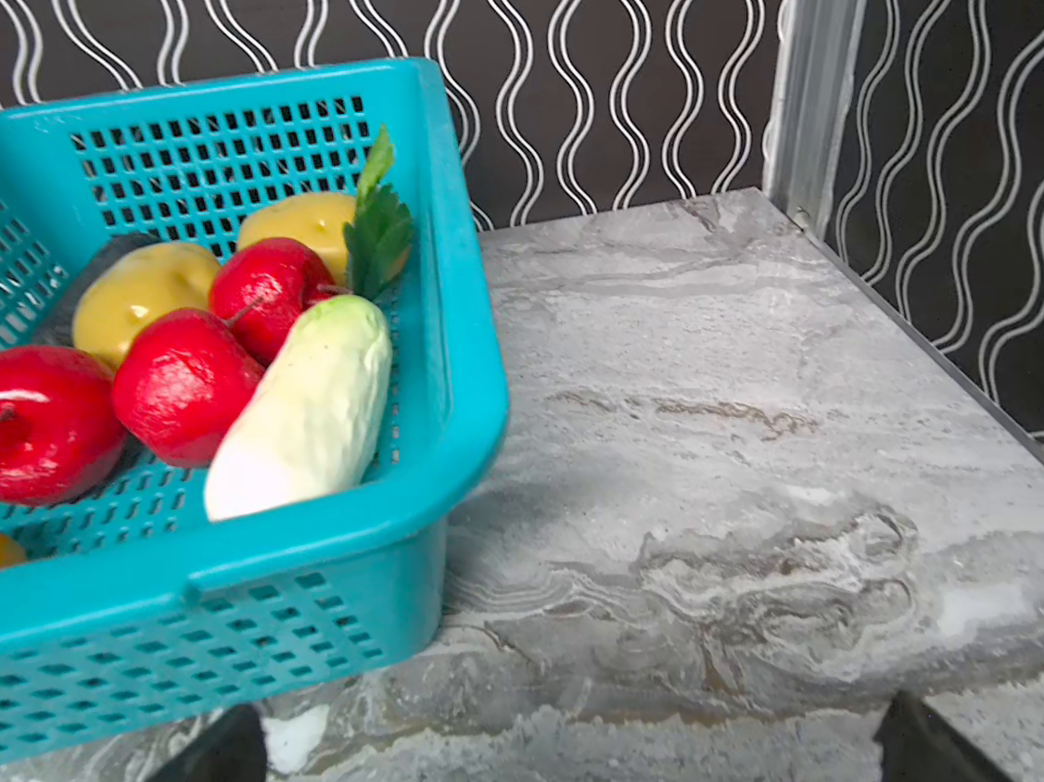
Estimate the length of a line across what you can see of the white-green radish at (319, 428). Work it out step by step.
Actual size ≈ 4.8 cm
Opposite edges: (257, 390), (370, 460)
Apparent size = √((370 - 257)² + (460 - 390)²) = 133 px
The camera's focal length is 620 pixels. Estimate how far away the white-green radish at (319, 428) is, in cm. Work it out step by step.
Depth = focal length × actual size / apparent size = 620 × 4.8 / 133 = 22.4 cm
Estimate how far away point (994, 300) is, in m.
0.345
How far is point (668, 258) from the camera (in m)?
0.399
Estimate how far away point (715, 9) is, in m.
0.429
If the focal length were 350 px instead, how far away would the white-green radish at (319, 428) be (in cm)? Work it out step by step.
Depth = focal length × actual size / apparent size = 350 × 4.8 / 133 = 12.6 cm
